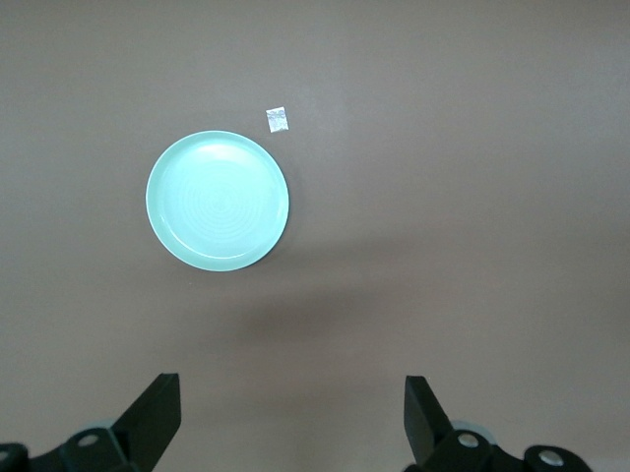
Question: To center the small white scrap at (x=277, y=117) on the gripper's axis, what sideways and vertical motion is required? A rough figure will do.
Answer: 4 cm to the left / 19 cm up

